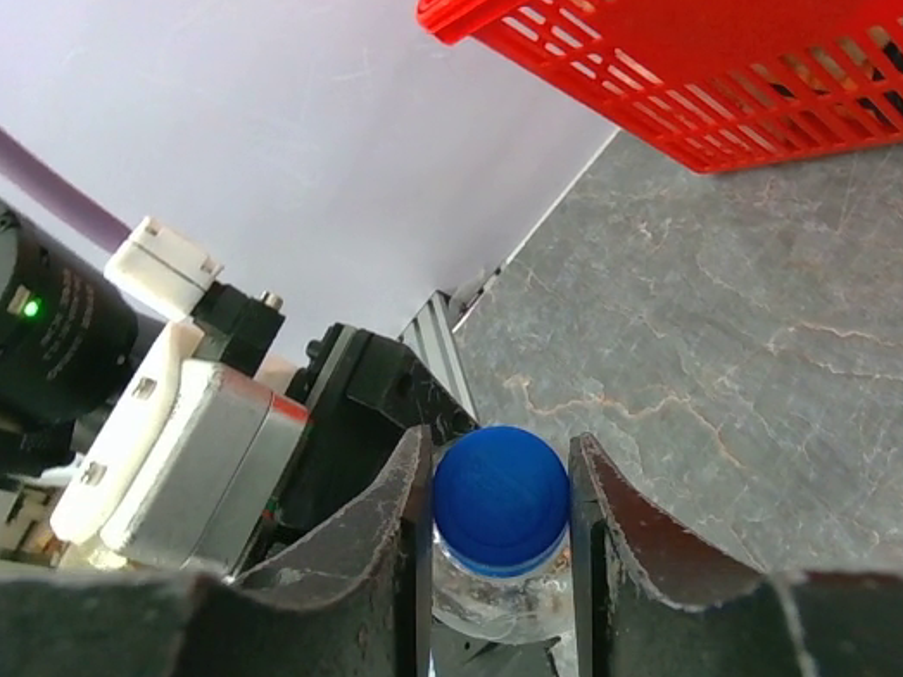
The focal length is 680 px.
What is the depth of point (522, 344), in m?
0.619
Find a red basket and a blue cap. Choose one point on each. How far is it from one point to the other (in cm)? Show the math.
Red basket: pixel (734, 57), depth ~ 35.5 cm
Blue cap: pixel (501, 480), depth ~ 13.5 cm
Gap in the image plane ~ 22.0 cm
Depth gap = 35.5 - 13.5 = 22.0 cm
Total distance = sqrt(gap in the image plane**2 + depth gap**2) = sqrt(22.0**2 + 22.0**2) = 31.1 cm
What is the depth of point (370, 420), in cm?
21.0
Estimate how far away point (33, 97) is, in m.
0.561
